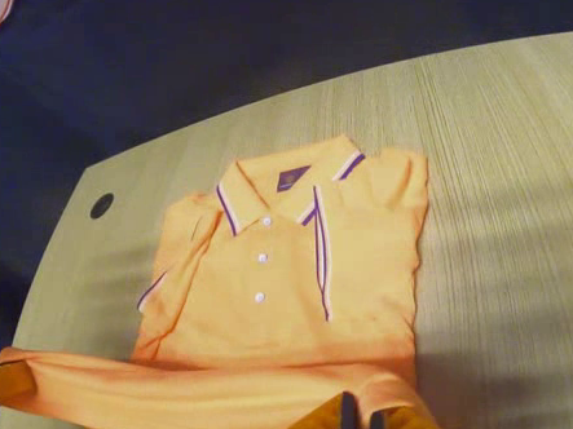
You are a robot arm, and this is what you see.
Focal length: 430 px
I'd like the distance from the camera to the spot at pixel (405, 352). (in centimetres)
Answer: approx. 27.4 cm
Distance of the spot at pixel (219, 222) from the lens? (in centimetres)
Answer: approx. 46.9 cm
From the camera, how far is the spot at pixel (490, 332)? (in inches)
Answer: approx. 10.1 in
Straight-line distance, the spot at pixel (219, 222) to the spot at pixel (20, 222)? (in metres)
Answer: approx. 0.565 m
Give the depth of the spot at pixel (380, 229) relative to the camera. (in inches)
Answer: approx. 13.8 in
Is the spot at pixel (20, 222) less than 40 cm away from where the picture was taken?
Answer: no
